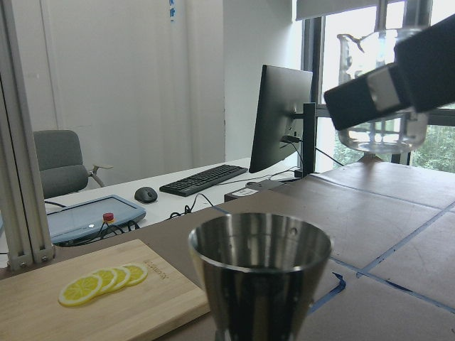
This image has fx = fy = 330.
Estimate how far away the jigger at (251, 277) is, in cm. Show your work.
Real size ≈ 5.6 cm
Edge pixels: (199, 277), (319, 277)
Size in the image = 319 − 199 = 120 px
Distance from the camera = focal length × real size ÷ size in the image = 330 × 5.6 ÷ 120 = 15.4 cm
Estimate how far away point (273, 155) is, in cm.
110.2
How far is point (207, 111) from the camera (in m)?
2.51
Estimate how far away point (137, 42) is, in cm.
260.3
